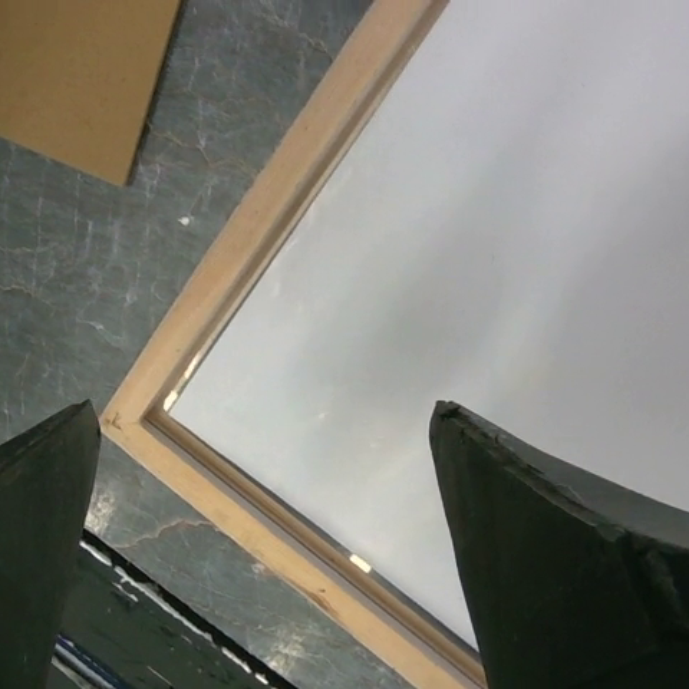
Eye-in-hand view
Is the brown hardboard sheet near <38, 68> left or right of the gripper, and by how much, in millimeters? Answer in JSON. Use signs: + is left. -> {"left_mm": 97}
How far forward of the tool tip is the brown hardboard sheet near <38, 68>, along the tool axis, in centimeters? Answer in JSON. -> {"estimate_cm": 17.6}
